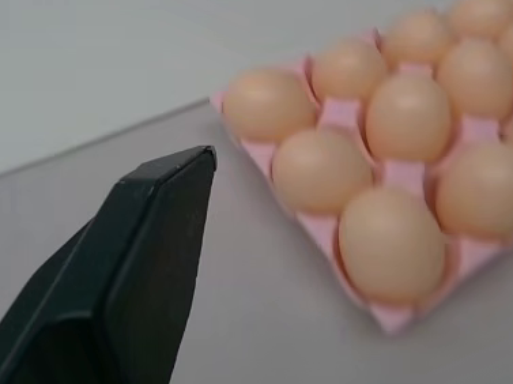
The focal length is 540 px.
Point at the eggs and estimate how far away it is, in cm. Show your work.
Pixel: (410, 115)
Edge pixels: (408, 71), (408, 161)
Size in the image = 161 - 71 = 90 px
Actual size ~ 4.1 cm
Distance = focal length * actual size / size in the image = 540 * 4.1 / 90 = 24.6 cm
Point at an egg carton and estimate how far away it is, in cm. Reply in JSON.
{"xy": [381, 309], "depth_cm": 19.0}
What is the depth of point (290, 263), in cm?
22.6
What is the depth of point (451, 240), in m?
0.211
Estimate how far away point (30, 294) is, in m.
0.062
